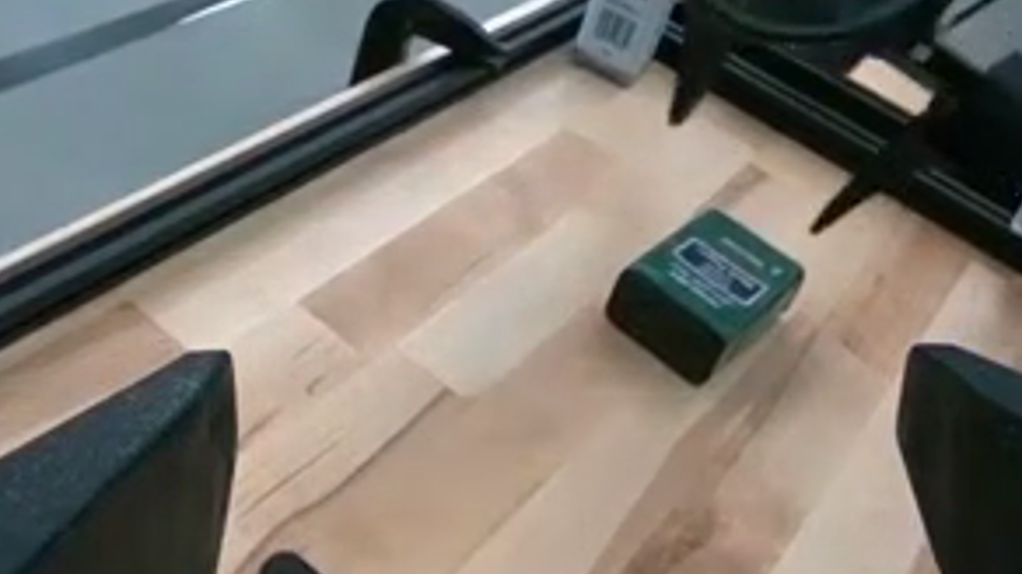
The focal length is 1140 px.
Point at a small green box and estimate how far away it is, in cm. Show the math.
Position in the image: (705, 292)
Endpoints: (658, 247), (750, 338)
Apparent size = sqrt((750 - 658)**2 + (338 - 247)**2) = 129 px
True size ~ 6.0 cm
Depth = focal length * true size / apparent size = 1140 * 6.0 / 129 = 53.0 cm
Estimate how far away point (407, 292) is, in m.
0.51
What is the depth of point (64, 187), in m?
1.77
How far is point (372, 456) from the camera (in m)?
0.44
